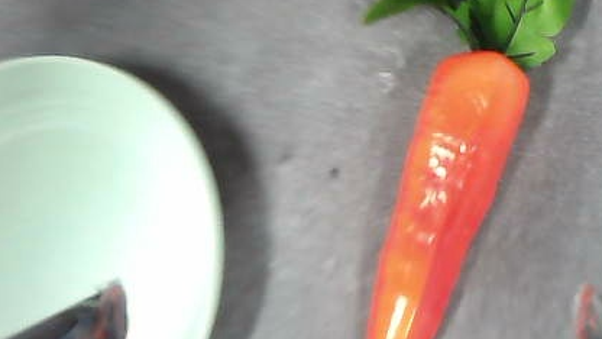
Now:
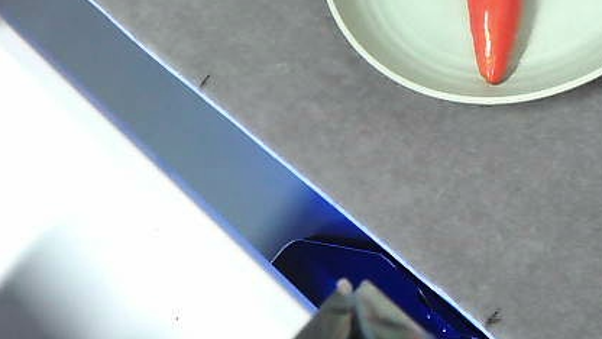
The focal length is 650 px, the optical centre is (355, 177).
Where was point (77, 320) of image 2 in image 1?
out of view
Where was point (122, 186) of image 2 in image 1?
out of view
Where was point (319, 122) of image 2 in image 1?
out of view
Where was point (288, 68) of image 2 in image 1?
out of view
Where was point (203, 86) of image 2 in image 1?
out of view
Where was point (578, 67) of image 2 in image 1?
out of view
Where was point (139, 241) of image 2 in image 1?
out of view
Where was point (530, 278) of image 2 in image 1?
out of view
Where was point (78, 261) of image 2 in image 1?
out of view
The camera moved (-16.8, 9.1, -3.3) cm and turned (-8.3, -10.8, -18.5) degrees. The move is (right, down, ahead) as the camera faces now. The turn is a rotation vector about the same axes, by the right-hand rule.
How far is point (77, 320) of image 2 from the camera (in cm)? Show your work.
Match in image 1: out of view, so can't triangulate
Depth by eye ≈ 38.6 cm
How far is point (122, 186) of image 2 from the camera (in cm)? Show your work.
Match in image 1: out of view, so can't triangulate
Depth by eye ≈ 39.5 cm
